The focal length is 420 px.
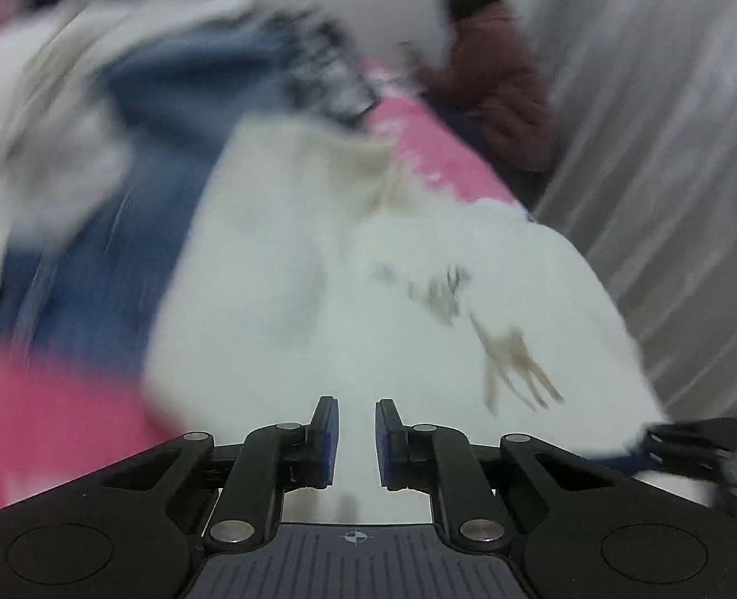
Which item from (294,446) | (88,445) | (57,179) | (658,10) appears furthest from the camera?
(658,10)

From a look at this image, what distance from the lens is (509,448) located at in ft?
0.29

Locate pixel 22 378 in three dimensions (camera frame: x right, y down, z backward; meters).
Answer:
(-0.165, 0.036, -0.153)

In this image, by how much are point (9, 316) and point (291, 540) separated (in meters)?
0.21

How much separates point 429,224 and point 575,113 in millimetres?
1341

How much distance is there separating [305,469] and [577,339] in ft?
0.99

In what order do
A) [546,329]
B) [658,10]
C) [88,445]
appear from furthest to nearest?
[658,10]
[546,329]
[88,445]

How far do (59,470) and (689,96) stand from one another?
1502 mm

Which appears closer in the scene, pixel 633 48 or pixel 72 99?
pixel 72 99

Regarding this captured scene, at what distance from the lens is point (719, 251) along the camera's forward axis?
0.89 meters

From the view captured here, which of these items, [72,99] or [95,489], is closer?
[95,489]

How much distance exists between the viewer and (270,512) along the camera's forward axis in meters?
0.07

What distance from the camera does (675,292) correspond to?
103.1cm

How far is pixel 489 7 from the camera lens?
1.04m

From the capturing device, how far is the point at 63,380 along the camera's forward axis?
0.16 meters

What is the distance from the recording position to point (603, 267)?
50.38 inches

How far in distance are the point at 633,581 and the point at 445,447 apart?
53 mm

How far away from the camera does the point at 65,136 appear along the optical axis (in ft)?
0.69

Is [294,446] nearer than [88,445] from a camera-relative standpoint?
Yes

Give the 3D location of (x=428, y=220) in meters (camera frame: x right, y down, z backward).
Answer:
(0.051, -0.067, -0.359)

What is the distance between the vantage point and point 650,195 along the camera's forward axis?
109.0cm

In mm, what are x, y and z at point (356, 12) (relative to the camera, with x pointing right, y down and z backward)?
(-41, -1142, -1433)

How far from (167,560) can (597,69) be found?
1655mm
